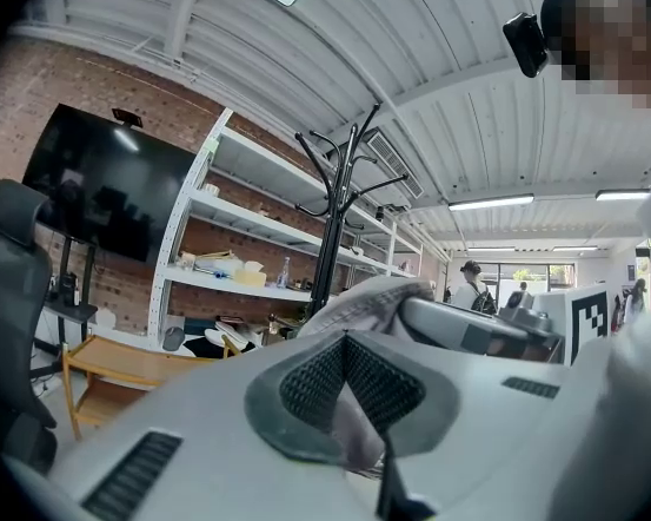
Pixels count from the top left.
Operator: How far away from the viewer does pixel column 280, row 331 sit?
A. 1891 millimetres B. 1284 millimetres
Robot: B.
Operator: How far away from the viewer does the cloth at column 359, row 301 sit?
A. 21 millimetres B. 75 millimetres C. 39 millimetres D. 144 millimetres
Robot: D.
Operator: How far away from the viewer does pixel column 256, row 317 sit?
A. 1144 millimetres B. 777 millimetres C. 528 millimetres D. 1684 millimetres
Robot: D.
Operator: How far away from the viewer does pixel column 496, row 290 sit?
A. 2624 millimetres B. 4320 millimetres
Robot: B.
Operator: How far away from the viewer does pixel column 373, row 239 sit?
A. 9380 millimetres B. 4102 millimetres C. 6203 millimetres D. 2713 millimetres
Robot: D.
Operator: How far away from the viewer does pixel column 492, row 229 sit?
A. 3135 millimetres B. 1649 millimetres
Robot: A.
